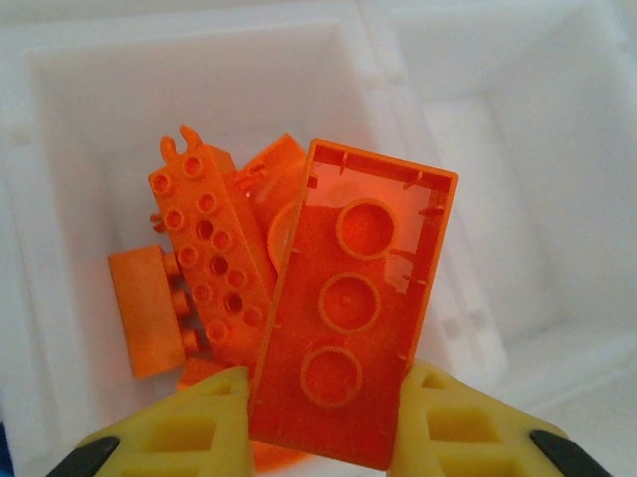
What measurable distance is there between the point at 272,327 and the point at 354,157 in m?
0.04

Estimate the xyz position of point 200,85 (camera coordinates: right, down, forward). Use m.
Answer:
(-0.045, -0.058, 0.153)

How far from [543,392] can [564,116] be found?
13.5cm

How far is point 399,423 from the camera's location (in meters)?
0.07

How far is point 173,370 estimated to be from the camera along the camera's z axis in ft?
0.52

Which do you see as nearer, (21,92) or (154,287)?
(21,92)

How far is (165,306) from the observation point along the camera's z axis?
15.3cm

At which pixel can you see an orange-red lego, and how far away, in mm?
(351, 304), 86 mm

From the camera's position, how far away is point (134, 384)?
0.474ft

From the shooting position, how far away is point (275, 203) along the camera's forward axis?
0.17 metres

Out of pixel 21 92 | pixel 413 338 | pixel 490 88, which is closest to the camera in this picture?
pixel 413 338

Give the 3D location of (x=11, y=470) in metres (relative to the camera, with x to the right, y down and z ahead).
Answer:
(-0.105, 0.079, 0.137)

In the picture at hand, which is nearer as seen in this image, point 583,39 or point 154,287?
point 154,287

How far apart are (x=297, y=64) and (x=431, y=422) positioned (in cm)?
13.6

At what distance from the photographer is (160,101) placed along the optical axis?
156 millimetres

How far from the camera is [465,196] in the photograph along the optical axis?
0.23 meters

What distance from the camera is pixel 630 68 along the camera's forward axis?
177 mm

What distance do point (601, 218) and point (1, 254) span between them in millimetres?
243
